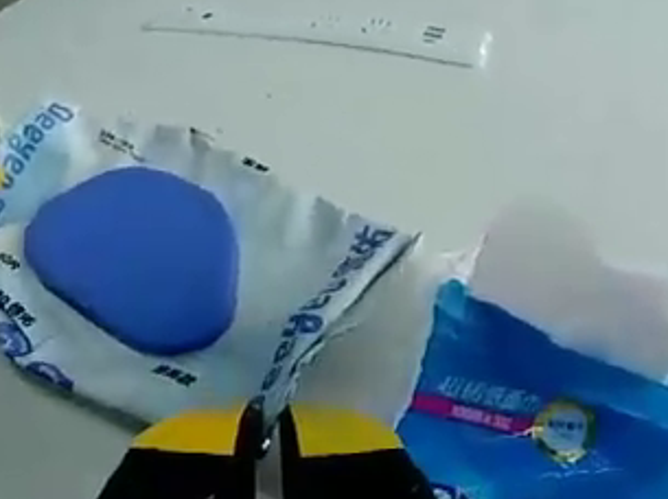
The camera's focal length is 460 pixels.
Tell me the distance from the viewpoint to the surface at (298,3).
0.373m
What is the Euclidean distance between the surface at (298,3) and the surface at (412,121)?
0.204m
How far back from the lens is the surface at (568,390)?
0.110m
